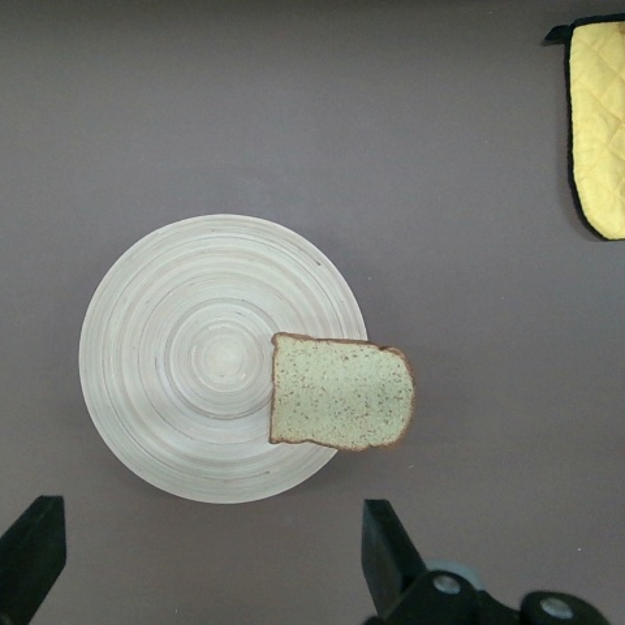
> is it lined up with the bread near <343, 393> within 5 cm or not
Nope
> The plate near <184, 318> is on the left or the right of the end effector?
For the plate near <184, 318>, it's left.
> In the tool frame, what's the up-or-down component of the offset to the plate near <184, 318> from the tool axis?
Shift 2.9 cm up to line up.
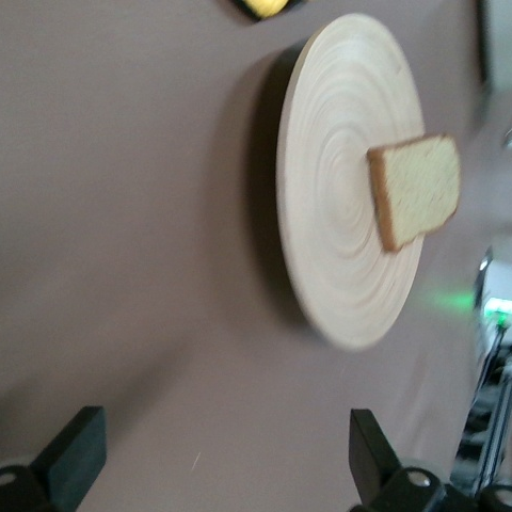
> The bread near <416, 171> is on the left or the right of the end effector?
For the bread near <416, 171>, it's right.
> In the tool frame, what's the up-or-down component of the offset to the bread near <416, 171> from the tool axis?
Shift 13.4 cm up to line up.
